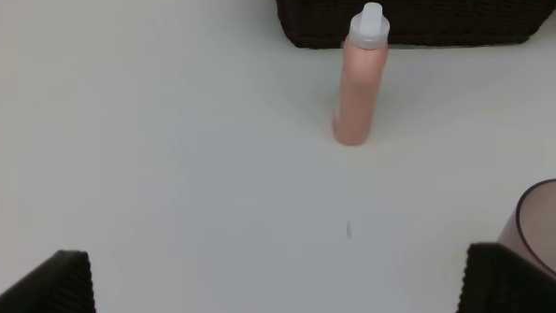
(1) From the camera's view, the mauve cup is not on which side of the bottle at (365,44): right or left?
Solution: left
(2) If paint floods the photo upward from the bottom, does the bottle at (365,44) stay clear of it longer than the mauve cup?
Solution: yes
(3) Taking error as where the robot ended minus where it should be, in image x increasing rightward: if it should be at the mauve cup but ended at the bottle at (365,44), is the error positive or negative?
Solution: negative
